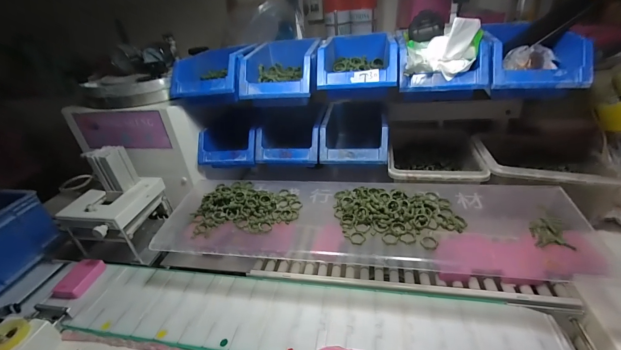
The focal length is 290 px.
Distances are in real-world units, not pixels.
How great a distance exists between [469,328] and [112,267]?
584mm

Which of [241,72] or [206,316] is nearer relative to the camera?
[206,316]

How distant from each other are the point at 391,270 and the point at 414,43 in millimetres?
361

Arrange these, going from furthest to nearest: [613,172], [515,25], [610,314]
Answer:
[515,25] > [613,172] > [610,314]

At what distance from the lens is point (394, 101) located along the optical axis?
24.86 inches

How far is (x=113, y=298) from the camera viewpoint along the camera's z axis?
476 millimetres

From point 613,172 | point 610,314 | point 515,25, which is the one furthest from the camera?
point 515,25

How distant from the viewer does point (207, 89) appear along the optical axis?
0.51m

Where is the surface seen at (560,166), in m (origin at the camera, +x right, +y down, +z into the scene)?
(0.476, -0.017, 0.553)

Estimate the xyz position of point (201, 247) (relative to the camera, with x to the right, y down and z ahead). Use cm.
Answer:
(-16.6, 11.0, 44.2)

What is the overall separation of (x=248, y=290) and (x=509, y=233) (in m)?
0.45

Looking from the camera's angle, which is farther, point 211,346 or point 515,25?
point 515,25

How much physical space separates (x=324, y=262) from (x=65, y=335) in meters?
0.40

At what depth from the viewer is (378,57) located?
1.809 ft

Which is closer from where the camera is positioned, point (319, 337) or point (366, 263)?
point (319, 337)

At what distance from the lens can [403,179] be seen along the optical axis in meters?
0.50

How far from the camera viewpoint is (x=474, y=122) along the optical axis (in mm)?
626

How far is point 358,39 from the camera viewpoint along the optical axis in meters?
0.55

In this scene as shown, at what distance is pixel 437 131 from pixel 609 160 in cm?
27.5

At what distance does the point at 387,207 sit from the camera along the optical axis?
41.9 centimetres

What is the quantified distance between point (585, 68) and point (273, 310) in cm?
54.0

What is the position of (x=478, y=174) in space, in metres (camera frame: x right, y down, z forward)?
(0.272, -0.001, 0.470)

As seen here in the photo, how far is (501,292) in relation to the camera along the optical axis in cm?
42.0
